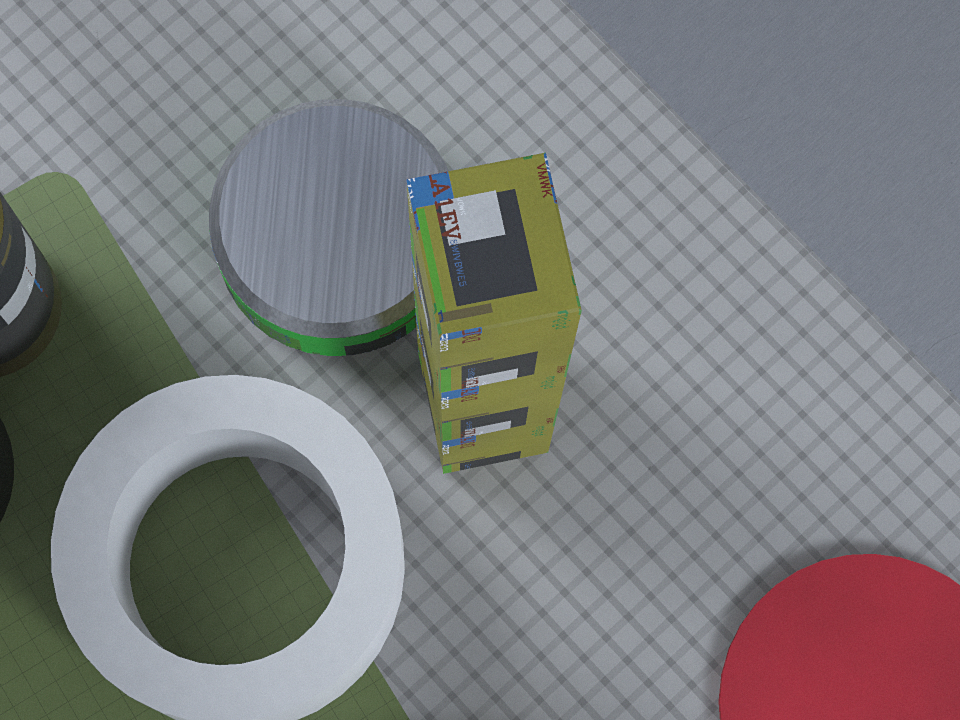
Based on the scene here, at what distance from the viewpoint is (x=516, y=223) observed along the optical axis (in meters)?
0.54

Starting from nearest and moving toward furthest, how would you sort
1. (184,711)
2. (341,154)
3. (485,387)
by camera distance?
(485,387) < (184,711) < (341,154)

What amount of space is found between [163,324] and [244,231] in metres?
0.05

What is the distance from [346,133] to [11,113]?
0.422 ft

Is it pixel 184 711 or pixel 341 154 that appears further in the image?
pixel 341 154

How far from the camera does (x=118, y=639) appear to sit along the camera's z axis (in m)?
0.66

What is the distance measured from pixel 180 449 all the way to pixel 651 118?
0.685ft

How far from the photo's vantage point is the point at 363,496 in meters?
0.67

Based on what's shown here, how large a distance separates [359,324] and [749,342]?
0.14 meters

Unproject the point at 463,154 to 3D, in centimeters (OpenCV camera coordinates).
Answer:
(-0.6, -7.4, 74.5)

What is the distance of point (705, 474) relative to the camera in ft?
2.36

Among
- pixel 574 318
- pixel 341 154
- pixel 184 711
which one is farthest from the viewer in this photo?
pixel 341 154

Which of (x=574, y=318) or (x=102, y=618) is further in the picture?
(x=102, y=618)

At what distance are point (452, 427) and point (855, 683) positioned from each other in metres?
0.17

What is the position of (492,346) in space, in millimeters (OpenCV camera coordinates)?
(3, -4, 550)

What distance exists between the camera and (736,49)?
5.611 ft

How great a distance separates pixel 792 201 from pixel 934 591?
1.00 m

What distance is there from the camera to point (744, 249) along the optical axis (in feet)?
2.42

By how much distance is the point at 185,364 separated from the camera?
2.378 ft

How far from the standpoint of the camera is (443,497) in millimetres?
716

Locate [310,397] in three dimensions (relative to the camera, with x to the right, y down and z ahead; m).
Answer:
(-0.055, 0.012, 0.674)

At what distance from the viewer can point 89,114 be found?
2.448ft

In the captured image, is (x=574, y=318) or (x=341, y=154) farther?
(x=341, y=154)
